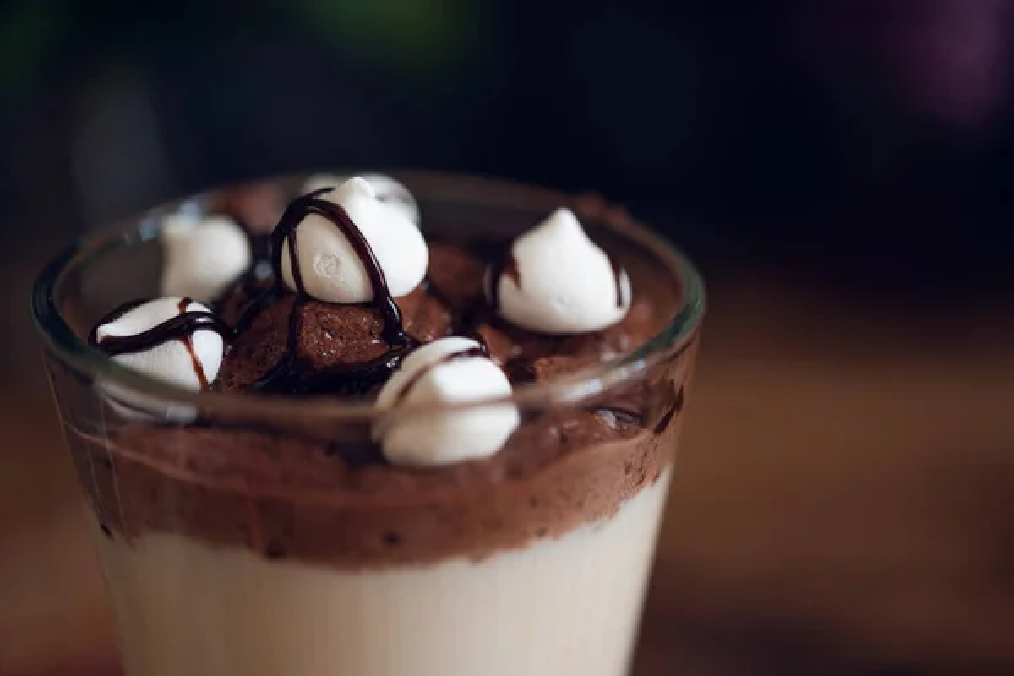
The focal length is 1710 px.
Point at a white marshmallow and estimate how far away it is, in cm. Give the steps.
Location: (345, 262)
Edges: (283, 261), (423, 239)
Apparent size = sqrt((423 - 283)**2 + (261 - 239)**2) = 142 px
Physical size ~ 1.8 cm
Distance = focal length * physical size / apparent size = 1710 * 1.8 / 142 = 21.7 cm
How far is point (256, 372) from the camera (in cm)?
21.0
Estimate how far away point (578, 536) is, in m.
0.20
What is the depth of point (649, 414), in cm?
20.8
